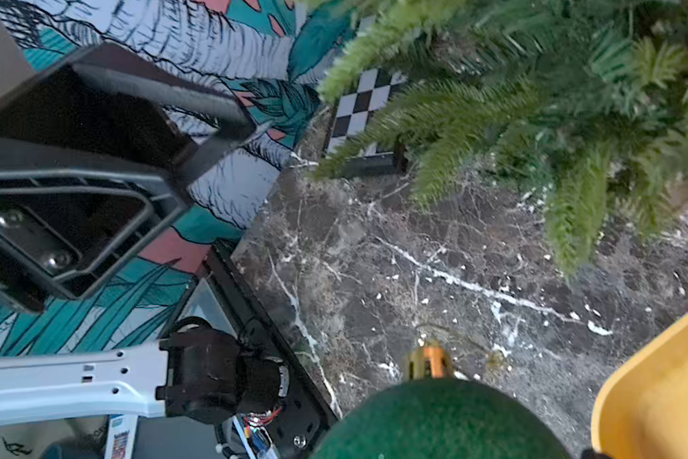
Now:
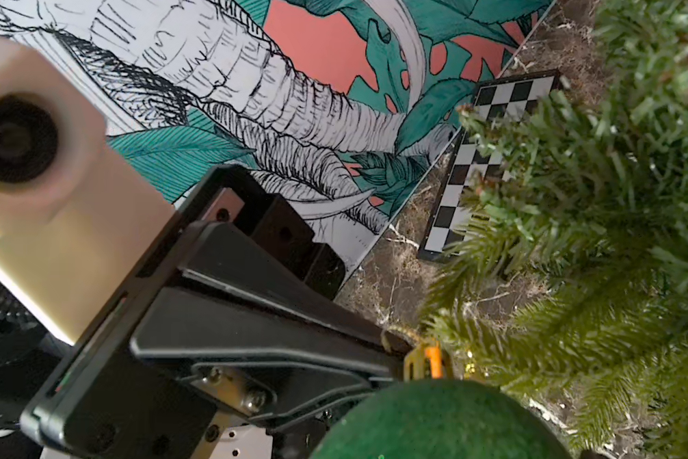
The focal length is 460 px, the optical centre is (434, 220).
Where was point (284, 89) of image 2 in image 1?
[153, 6]
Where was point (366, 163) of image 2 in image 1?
[259, 92]
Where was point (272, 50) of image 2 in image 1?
out of view
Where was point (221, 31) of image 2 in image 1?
out of view
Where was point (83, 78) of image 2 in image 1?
out of view
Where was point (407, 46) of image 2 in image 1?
out of view
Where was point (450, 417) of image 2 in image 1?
on the gripper
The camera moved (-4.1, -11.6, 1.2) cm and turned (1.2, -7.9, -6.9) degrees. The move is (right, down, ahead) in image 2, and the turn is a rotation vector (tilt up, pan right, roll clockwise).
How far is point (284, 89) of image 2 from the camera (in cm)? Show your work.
Same point in image 1: (153, 6)
Lens distortion: small, but non-square pixels can throw off triangulation
Depth ~ 64.3 cm
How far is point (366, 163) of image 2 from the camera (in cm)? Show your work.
Same point in image 1: (259, 92)
Lens distortion: small, but non-square pixels can throw off triangulation
Depth ~ 76.8 cm
